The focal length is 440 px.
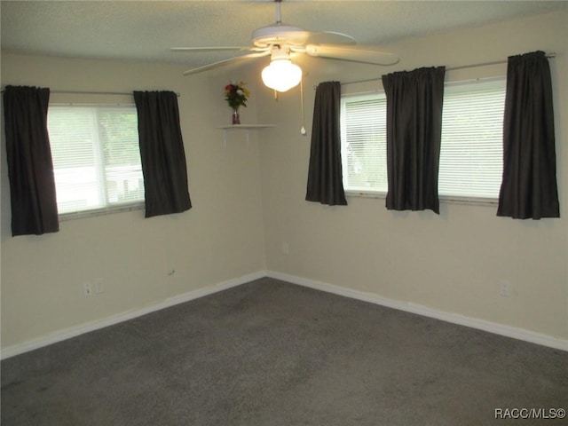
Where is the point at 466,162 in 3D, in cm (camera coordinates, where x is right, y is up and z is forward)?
(149, 41, 355)

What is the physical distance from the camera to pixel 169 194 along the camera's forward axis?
432 centimetres

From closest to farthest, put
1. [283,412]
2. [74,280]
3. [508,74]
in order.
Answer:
[283,412]
[508,74]
[74,280]

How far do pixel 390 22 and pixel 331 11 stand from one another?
0.59 metres

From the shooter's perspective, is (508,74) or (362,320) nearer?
(508,74)

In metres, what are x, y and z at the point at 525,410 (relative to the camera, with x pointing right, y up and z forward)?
(1.43, -1.17, 2.58)

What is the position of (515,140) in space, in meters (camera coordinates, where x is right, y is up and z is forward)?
(1.67, 0.52, 3.16)

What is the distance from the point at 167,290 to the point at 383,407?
2612mm

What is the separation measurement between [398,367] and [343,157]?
2.07 metres

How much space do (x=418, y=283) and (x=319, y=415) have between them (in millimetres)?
1796

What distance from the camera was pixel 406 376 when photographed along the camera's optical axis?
9.81 feet

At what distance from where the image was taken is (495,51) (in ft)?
10.7

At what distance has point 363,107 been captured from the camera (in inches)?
162

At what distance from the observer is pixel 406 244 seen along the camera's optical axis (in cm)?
401

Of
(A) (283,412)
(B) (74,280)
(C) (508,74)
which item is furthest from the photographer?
(B) (74,280)

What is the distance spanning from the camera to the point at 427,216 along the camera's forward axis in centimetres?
383

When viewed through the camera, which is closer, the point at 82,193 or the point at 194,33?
the point at 194,33

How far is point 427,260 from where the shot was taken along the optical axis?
3.90 metres

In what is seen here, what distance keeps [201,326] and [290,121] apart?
2285 millimetres

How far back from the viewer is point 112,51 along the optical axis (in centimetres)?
354

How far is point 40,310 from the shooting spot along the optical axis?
371 cm

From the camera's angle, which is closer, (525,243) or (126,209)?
(525,243)

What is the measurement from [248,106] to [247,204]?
112 centimetres
